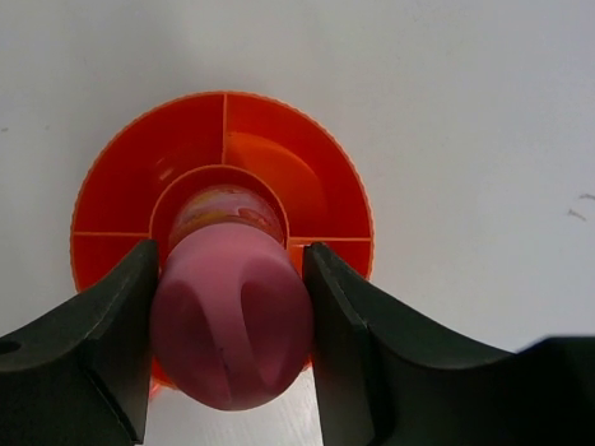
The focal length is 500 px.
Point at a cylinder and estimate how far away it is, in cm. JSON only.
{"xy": [231, 339], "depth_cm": 11.4}
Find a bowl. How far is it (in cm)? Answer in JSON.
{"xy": [296, 154], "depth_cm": 27.0}
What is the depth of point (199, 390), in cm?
11.8
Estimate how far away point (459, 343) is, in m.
0.074
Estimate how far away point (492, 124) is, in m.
0.355
